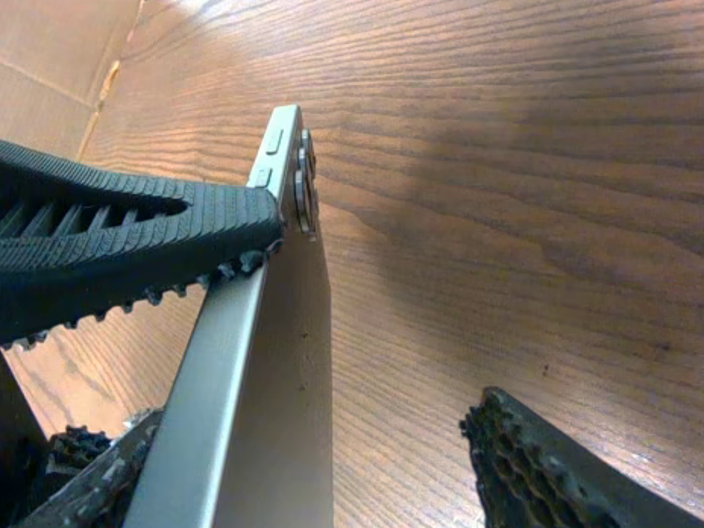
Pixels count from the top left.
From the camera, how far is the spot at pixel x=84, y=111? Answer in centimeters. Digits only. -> 72.4
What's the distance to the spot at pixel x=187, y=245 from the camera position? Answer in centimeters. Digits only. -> 6.9
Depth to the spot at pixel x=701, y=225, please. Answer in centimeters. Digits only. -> 16.9
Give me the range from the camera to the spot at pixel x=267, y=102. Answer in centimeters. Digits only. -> 38.6
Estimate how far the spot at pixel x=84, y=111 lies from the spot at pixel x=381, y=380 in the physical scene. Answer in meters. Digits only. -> 0.713
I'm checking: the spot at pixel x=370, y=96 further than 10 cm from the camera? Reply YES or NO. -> YES
